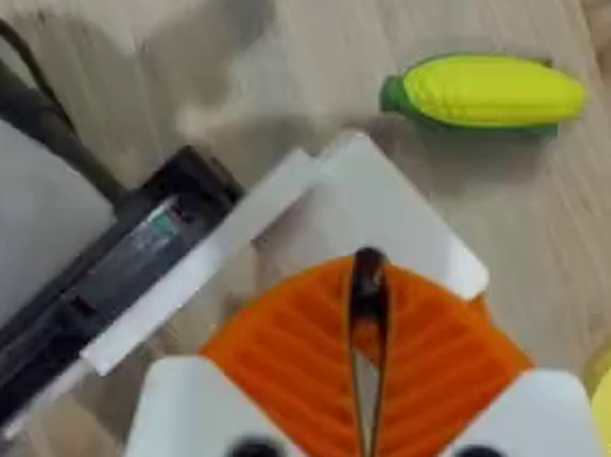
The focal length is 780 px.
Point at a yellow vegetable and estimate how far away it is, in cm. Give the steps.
Pixel: (466, 90)
Edge pixels: (386, 84), (584, 98)
Span in the image = √((584 - 386)² + (98 - 84)²) = 198 px
True span ≈ 8.9 cm
Distance = focal length × true span / span in the image = 780 × 8.9 / 198 = 35.1 cm
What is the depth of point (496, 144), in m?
0.37
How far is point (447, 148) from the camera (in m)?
0.37
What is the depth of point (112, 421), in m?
0.39
